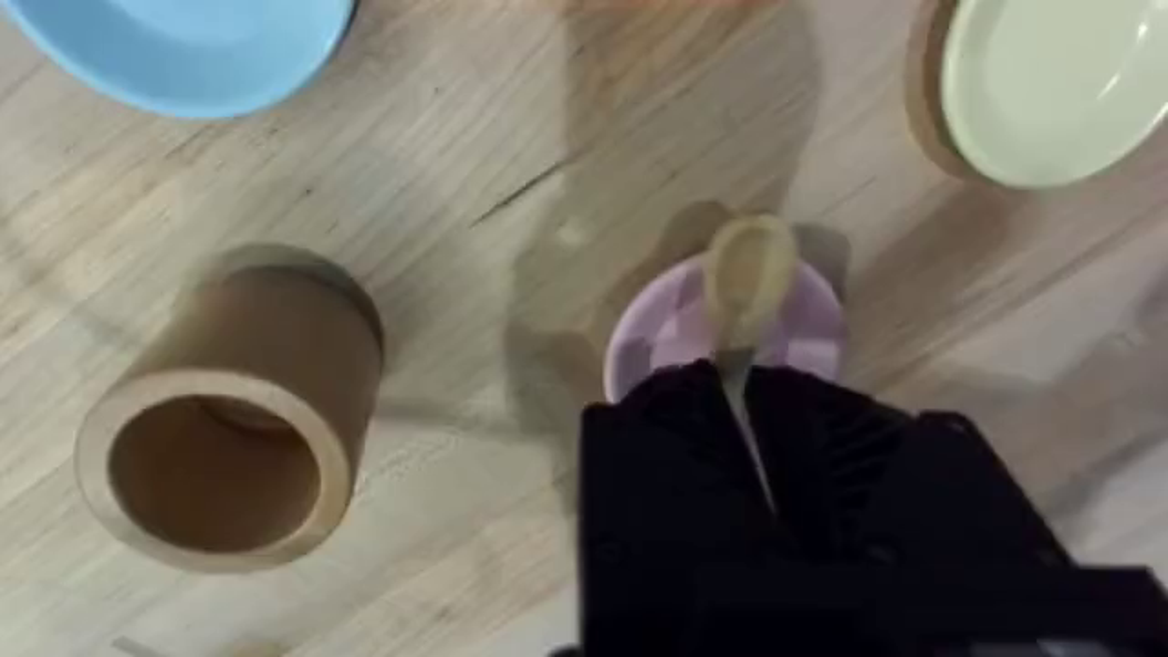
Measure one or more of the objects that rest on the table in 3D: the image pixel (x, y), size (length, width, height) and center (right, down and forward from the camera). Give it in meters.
brown wooden cup: [234, 440]; [0.058, 0.055, 0.058]; [-0.085, 0.018, 0.172] m

